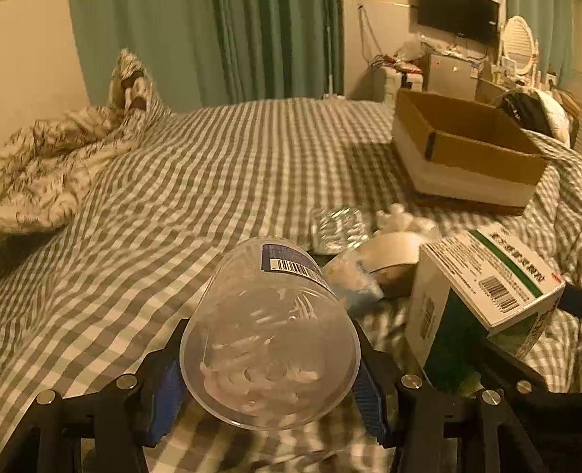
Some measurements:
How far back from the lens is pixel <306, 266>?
106 millimeters
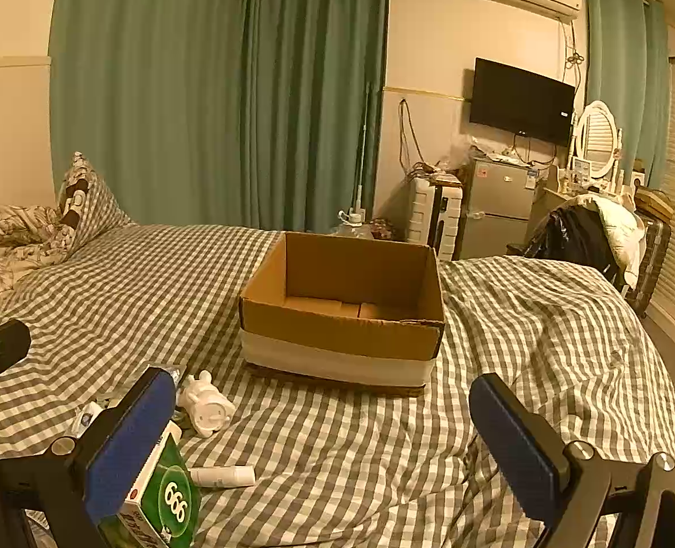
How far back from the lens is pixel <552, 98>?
1777 millimeters
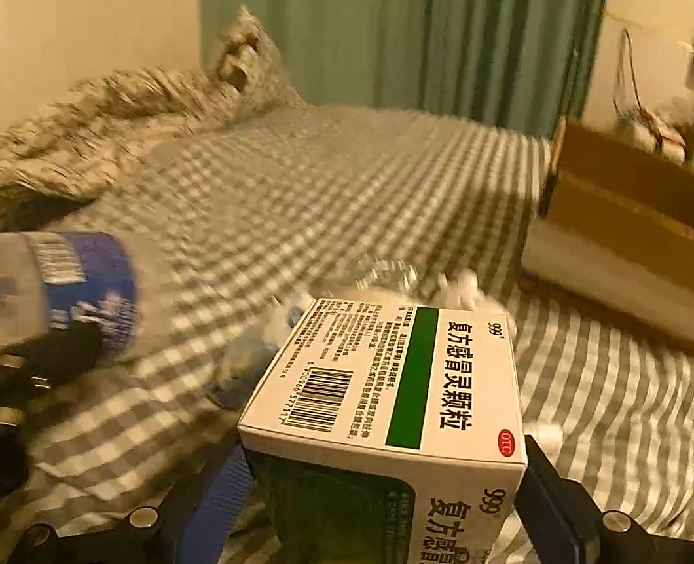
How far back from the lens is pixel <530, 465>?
86 millimeters
